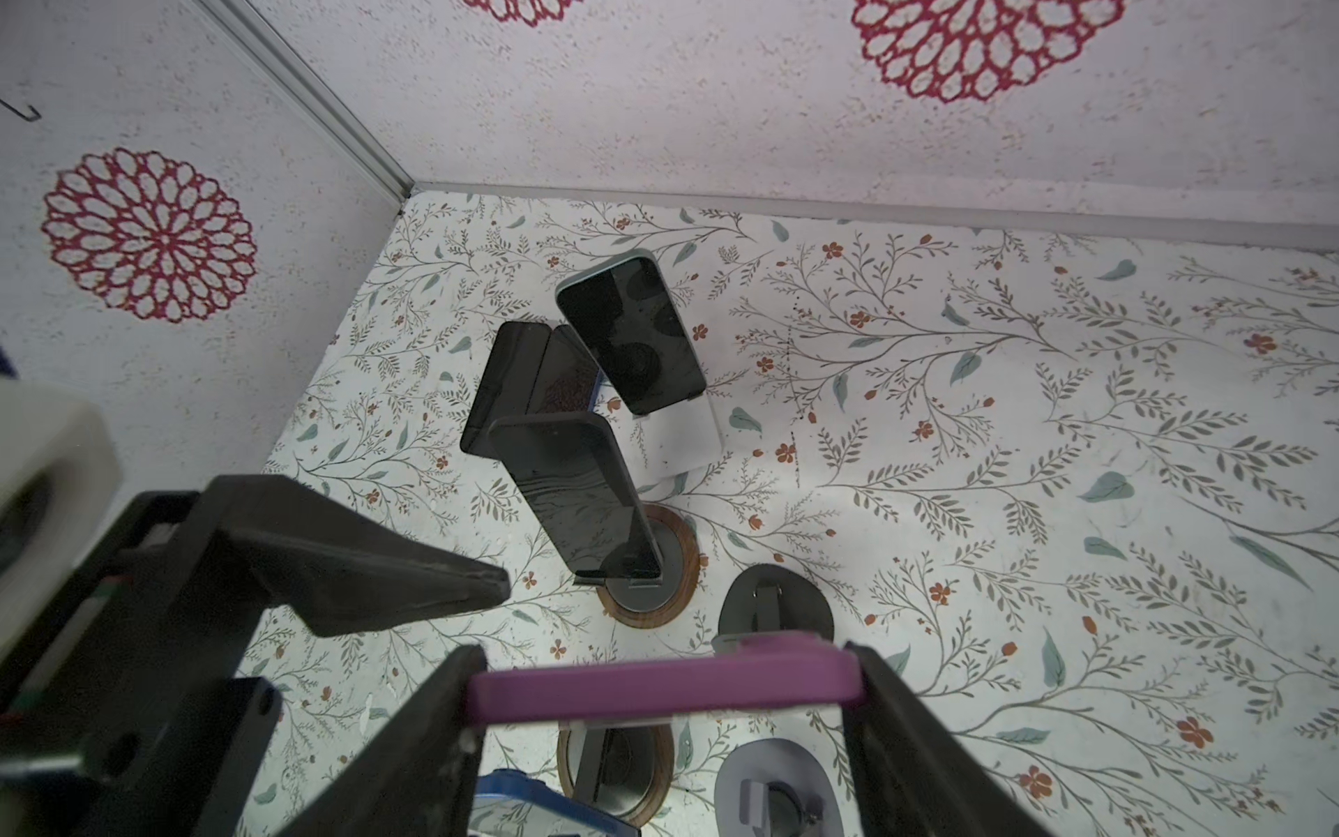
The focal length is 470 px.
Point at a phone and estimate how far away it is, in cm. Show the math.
Position in the image: (616, 303)
Edge pixels: (592, 354), (678, 317)
Size in pixels = sqrt((678 - 592)^2 + (354 - 317)^2) = 94 px
Physical size: about 6.8 cm
Distance = focal length * physical size / size in pixels = 470 * 6.8 / 94 = 34.0 cm
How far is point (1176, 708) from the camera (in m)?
0.277
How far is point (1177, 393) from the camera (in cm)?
33.0
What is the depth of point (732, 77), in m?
0.419
